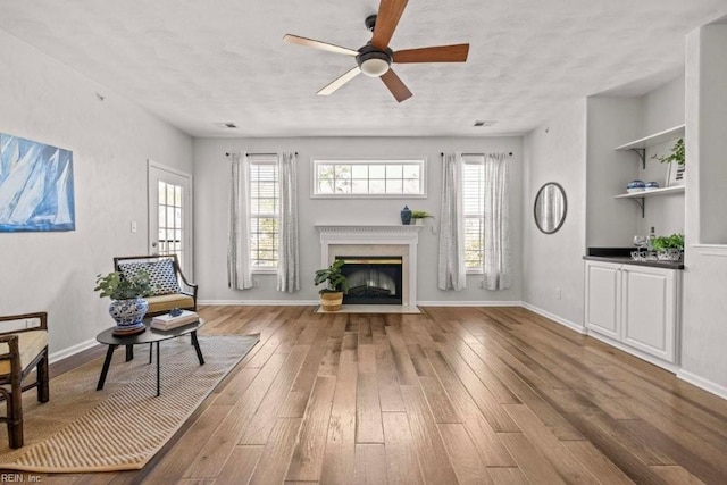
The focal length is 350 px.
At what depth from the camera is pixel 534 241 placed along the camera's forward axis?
528cm

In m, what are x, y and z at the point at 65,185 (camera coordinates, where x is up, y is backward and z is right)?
(0.53, -3.24, -2.76)

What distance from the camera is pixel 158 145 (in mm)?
4750

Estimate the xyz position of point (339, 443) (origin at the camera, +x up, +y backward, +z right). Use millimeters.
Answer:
(-1081, -1886, -131)

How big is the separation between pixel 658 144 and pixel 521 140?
204cm

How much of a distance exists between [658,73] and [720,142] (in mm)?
1204

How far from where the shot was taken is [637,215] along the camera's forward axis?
13.2 ft

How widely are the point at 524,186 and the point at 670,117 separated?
2074 mm

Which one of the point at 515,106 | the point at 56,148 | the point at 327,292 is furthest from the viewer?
the point at 327,292

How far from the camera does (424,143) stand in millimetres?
5652

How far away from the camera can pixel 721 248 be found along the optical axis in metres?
2.49

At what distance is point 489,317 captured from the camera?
15.9 ft

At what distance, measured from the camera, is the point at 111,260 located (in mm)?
3883

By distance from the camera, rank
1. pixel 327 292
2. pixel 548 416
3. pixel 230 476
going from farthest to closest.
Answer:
pixel 327 292
pixel 548 416
pixel 230 476

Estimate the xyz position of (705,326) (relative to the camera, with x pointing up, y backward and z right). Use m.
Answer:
(-0.62, -2.61, 2.54)

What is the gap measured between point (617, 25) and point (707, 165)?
1.27 meters

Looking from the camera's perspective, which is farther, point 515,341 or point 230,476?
point 515,341

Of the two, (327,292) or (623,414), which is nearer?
(623,414)

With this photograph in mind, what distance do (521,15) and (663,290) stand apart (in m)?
2.49

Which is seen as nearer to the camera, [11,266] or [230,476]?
[230,476]

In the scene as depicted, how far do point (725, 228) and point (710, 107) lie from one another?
37.0 inches

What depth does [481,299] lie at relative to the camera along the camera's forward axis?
5672mm

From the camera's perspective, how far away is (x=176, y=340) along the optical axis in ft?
12.4
